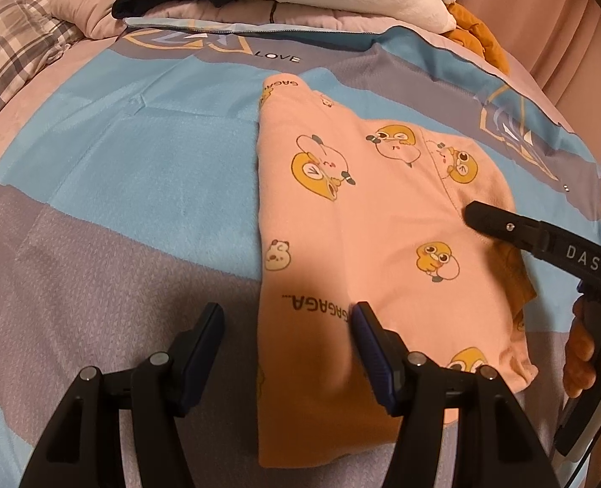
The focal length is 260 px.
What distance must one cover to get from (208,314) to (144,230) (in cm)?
7.6

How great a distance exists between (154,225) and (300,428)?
0.135 m

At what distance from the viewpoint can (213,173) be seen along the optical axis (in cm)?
16.6

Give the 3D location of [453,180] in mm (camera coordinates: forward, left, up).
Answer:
(160, -111, 45)

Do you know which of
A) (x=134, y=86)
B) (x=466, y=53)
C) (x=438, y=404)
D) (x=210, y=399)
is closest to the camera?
(x=438, y=404)

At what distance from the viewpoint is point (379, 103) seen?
0.253 m

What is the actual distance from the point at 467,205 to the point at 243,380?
17.4cm

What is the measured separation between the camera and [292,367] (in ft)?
0.312

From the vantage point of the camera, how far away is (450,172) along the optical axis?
16.2 centimetres

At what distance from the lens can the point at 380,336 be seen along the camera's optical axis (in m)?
0.089

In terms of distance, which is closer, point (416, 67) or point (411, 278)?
point (411, 278)

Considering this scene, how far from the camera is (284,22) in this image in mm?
322

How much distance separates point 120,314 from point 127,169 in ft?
0.355

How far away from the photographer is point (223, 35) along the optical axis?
0.304 m

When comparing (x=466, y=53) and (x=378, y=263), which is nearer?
(x=378, y=263)

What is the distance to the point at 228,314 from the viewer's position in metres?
0.124

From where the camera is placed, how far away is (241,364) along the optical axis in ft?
0.371

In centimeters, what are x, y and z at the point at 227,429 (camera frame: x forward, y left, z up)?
(9.5, 3.3, -8.7)

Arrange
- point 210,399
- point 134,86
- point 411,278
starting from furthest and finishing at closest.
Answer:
point 134,86 → point 411,278 → point 210,399

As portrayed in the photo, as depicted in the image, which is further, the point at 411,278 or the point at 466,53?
the point at 466,53

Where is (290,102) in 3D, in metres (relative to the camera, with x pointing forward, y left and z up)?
(0.159, 0.006, 0.097)

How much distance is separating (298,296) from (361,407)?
0.187 ft
